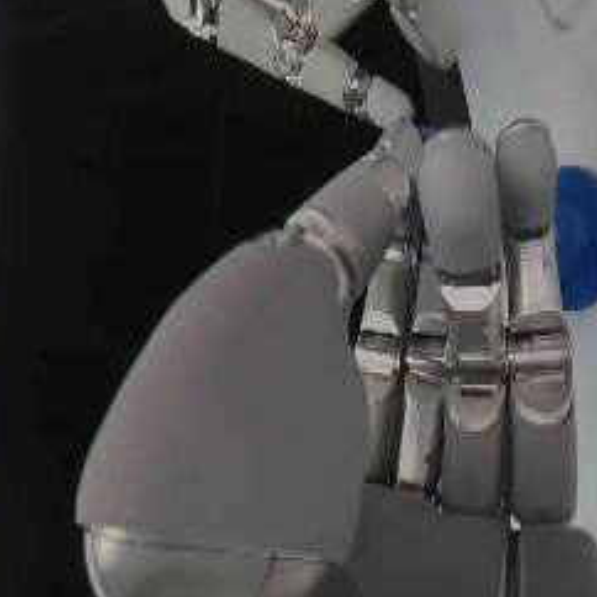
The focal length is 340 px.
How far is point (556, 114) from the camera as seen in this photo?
0.141 m

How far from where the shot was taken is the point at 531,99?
16.2 centimetres

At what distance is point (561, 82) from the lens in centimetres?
13.3

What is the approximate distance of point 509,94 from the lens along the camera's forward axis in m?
0.184

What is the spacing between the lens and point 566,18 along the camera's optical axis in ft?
0.373

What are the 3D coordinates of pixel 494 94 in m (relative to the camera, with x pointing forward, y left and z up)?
(0.201, -0.143, 0.121)

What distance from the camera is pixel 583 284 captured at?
12.2cm

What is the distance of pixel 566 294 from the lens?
13.2 cm

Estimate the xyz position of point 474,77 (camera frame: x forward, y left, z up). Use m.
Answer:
(0.226, -0.143, 0.146)

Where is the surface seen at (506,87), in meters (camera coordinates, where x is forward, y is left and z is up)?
(0.184, -0.143, 0.118)

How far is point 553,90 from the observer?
140 mm

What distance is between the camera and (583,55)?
4.41 inches
